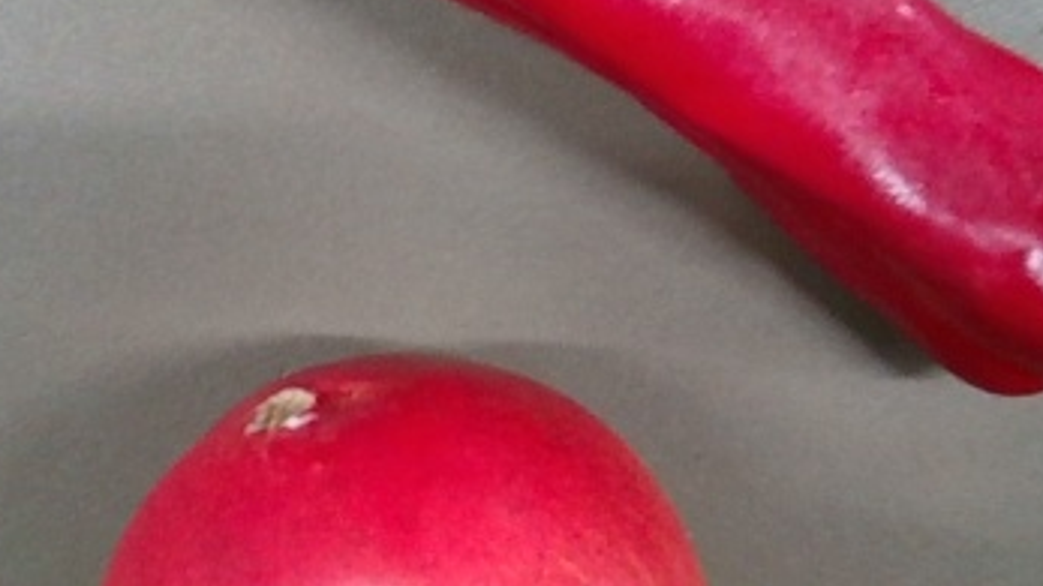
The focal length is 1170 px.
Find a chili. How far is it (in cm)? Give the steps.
Position in the image: (960, 187)
Opposite edges: (806, 248), (968, 28)
Span in the image = √((968 - 806)² + (248 - 28)²) = 273 px
Physical span ≈ 3.7 cm
Depth = focal length · physical span / span in the image = 1170 · 3.7 / 273 = 15.9 cm
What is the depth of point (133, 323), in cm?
17.7
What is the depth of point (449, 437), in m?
0.130
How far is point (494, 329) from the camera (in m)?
0.179
